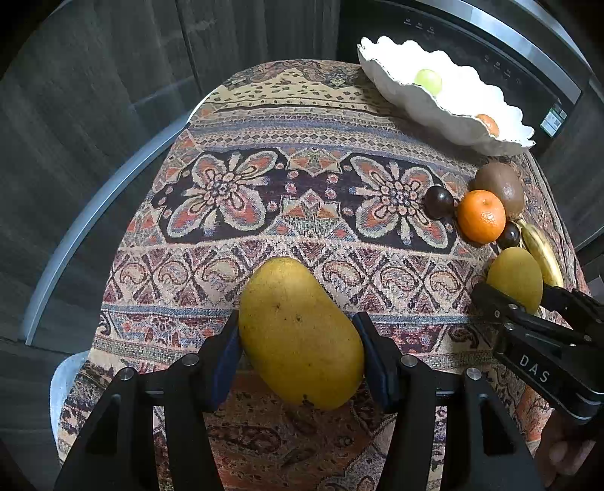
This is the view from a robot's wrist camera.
Let me know how far beyond the mango located at <300, 332> the patterned cloth located at <264, 212> sits along the viewing direction.
A: 6 cm
B: 8 cm
C: 3 cm
D: 4 cm
B
camera to the spot at <361, 122> distance pls
A: 11 cm
B: 23 cm
B
Work out how far the spot at <309, 443> is from the camera's viewpoint.
A: 11 cm
B: 19 cm
A
What's the camera's distance to the spot at <258, 259>?
A: 16 cm
B: 8 cm
C: 68 cm
D: 33 cm
A
If I'm looking through this camera, how far away is the spot at <250, 305>?
A: 10 cm
B: 16 cm
A
How far away from the viewer does the spot at <429, 335> sit?
A: 22 cm
B: 14 cm
B
